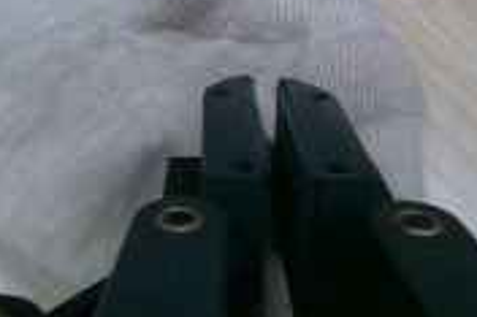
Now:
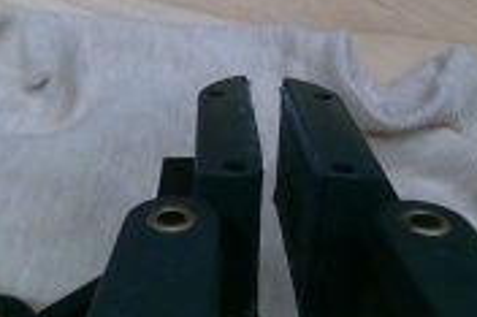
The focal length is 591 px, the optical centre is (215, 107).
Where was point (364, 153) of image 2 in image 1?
on the gripper
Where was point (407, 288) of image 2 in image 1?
on the gripper
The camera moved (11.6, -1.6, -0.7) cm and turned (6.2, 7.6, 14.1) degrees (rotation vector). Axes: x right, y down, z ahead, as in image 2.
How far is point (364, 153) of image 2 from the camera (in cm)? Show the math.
In image 1: it moves with the camera, so can't triangulate
Depth ~ 7.9 cm
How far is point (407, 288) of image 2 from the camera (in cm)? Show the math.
In image 1: it moves with the camera, so can't triangulate
Depth ~ 6.0 cm
